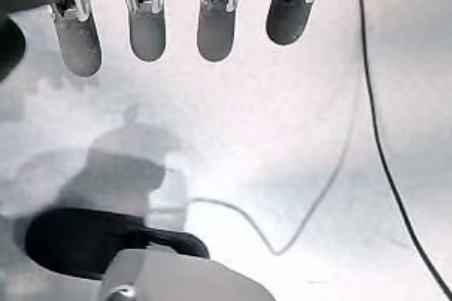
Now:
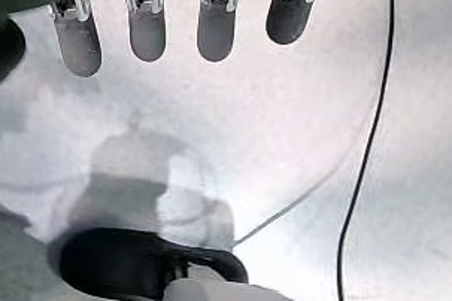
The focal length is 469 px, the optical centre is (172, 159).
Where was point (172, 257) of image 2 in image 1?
[134, 236]
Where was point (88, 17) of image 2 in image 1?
on the gripper
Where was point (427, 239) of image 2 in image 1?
[386, 228]
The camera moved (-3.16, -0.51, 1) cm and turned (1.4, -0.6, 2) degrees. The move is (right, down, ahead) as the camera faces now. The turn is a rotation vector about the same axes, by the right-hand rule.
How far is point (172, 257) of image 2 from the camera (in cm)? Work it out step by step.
Same point in image 1: (134, 236)
Lens distortion: small
Corrected for the turn = (134, 236) rotated by (-1.4, 0.6, -2) degrees = (142, 249)
Shift in x = 142 - 172 = -30 px
Pixels from centre = 142 - 172 = -30 px
Depth = (focal length · move right - pixels from centre · move ahead) / shift = (469 · (-3.16) - (-30) · 1) / (-30) = (-1482.04 - (-30)) / (-30) = -1452.04 / (-30) = 48.4 cm
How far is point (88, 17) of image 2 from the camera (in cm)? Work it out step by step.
Same point in image 1: it moves with the camera, so can't triangulate
Depth by eye ≈ 16.0 cm
